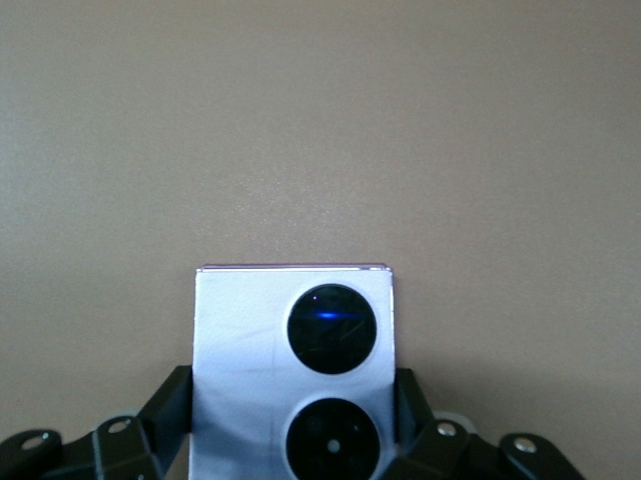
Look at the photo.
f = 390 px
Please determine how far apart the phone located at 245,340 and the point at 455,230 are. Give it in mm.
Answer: 94 millimeters
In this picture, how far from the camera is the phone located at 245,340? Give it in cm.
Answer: 14.7 centimeters
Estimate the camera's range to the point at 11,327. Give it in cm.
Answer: 16.5 centimeters
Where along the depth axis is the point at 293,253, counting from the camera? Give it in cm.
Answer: 16.2 centimeters
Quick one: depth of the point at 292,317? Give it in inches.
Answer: 5.8 inches
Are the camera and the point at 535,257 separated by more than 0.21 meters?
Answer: No
